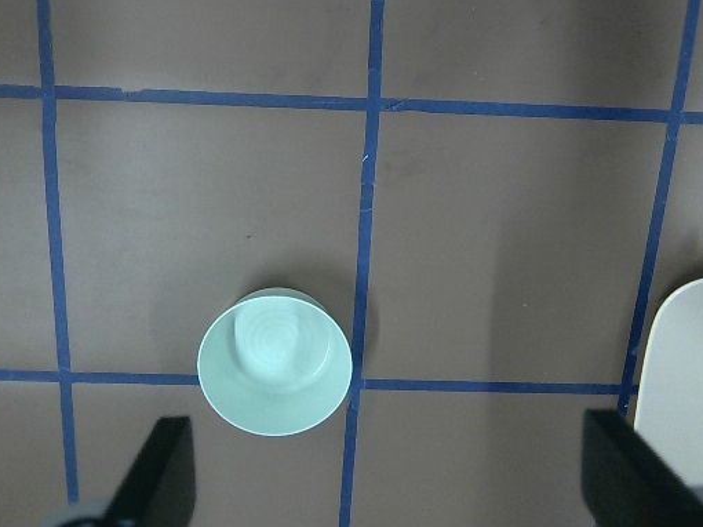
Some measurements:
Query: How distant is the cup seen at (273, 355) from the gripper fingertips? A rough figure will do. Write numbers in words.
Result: thirty-nine centimetres
